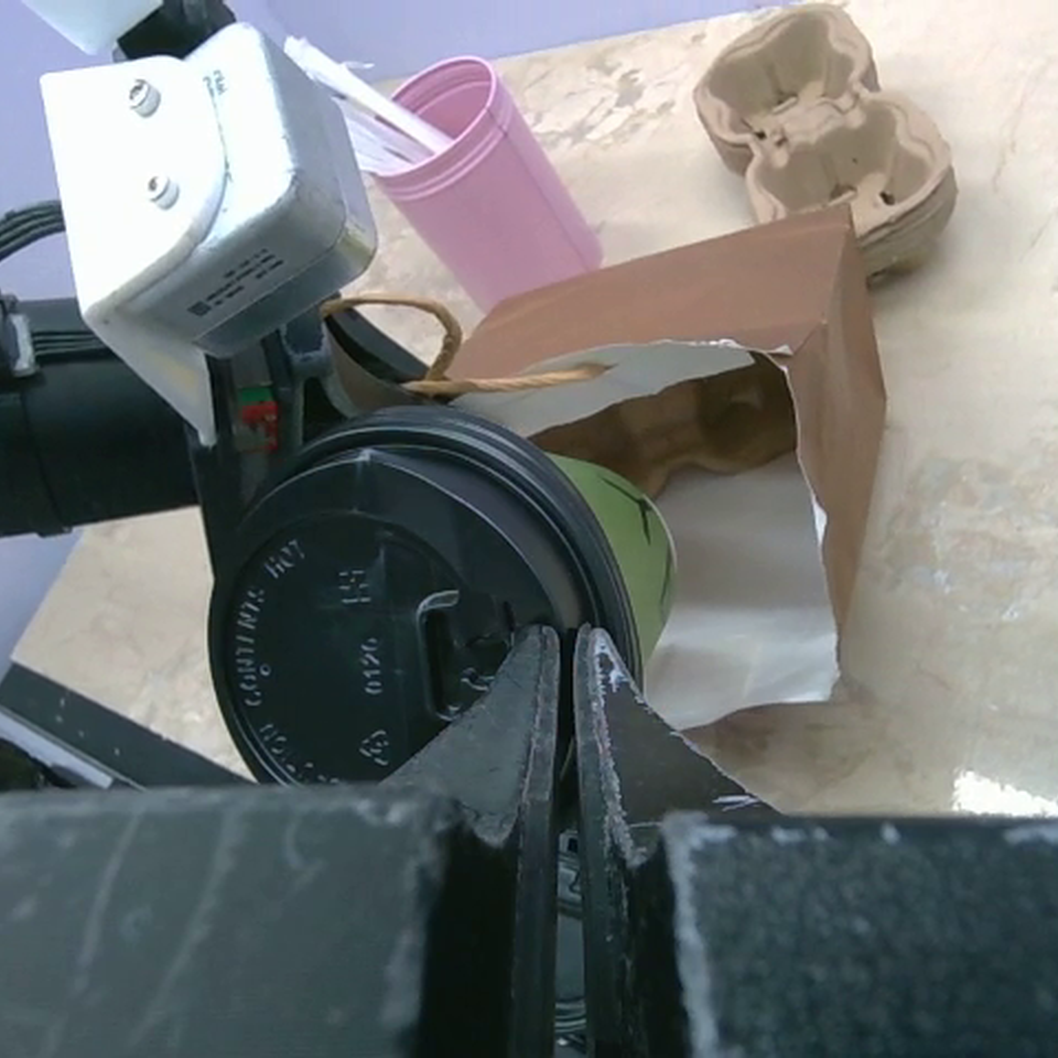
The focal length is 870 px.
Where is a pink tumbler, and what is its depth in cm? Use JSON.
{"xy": [488, 203], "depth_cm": 55.7}
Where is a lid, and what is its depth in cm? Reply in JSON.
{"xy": [419, 534], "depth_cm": 14.7}
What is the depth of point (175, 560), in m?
0.723
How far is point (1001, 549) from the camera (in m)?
0.425
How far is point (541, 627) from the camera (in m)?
0.143
